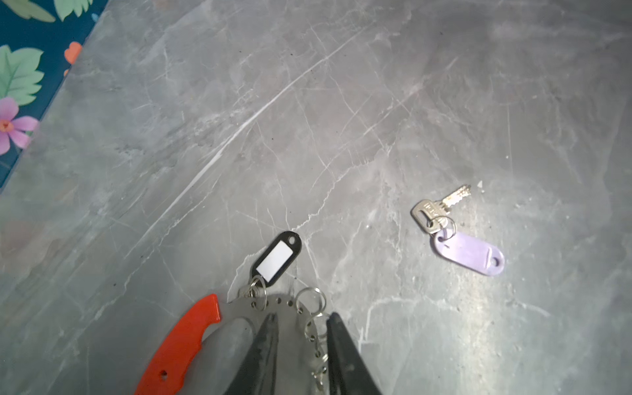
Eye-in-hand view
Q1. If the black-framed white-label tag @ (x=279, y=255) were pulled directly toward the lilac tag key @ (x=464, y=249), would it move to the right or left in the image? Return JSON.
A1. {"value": "right"}

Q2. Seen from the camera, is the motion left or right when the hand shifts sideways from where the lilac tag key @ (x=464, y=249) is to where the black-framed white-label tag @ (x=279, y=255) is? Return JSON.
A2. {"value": "left"}

